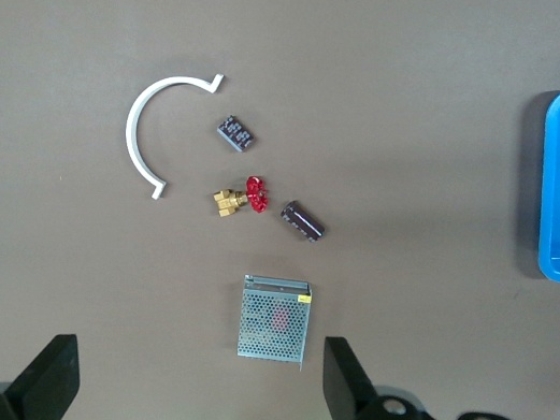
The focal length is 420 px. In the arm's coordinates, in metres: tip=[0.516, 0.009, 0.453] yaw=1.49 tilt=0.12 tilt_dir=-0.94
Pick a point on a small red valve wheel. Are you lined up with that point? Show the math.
Small red valve wheel: at (258, 198)
Where the gripper would land: (246, 197)
Error right in the picture ~ 0.016 m
Error up in the picture ~ -0.001 m
Picture right, in the arm's axes = (cos(yaw), sin(yaw)) = (cos(1.49), sin(1.49)) = (0.081, 0.997)
Picture up, in the arm's axes = (-sin(yaw), cos(yaw)) = (-0.997, 0.081)
Move = error right * picture right + error up * picture up = 0.016 * (0.081, 0.997) + (-0.001) * (-0.997, 0.081) = (0.002, 0.016) m
New position = tip + move = (0.516, 0.009) + (0.002, 0.016) = (0.518, 0.025) m
Length of the move = sqrt(0.002**2 + 0.016**2) = 0.016 m
Lined up (within 0.02 m)? 0.016 < 0.02, so yes
